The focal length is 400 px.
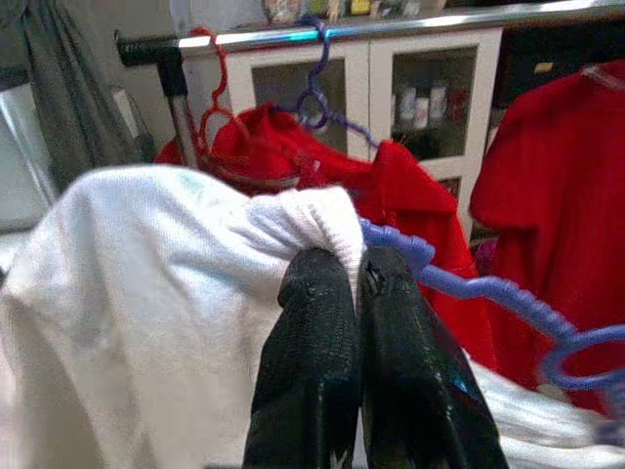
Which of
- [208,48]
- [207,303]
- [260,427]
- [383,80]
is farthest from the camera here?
[383,80]

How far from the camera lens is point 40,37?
41.69 inches

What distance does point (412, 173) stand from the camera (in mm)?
390

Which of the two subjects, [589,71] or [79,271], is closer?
[79,271]

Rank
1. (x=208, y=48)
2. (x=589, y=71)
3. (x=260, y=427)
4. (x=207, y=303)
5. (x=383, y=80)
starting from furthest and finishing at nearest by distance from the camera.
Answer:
(x=383, y=80), (x=589, y=71), (x=208, y=48), (x=207, y=303), (x=260, y=427)

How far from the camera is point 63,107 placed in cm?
110.9

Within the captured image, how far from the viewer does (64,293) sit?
15.4 cm

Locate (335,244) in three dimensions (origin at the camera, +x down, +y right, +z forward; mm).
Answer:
(2, 4, 87)

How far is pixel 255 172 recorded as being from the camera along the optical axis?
1.479 feet

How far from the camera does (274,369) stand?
0.063 m

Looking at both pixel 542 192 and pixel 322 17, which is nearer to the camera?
pixel 542 192

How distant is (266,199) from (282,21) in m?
1.238

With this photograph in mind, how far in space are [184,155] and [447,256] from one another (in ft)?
0.989

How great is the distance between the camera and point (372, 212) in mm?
424

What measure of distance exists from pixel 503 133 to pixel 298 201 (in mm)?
658

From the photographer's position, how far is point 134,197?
132mm

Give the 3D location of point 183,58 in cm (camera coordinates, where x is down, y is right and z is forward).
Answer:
(-17.6, -13.2, 39.2)

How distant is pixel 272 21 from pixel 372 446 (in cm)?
130.6

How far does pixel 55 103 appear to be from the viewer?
43.41 inches

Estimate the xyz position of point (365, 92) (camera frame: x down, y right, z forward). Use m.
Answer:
(-0.368, 0.128, 1.016)

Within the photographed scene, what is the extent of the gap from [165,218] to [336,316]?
79 millimetres

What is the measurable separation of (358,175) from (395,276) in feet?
1.215

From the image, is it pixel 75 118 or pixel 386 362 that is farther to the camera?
pixel 75 118
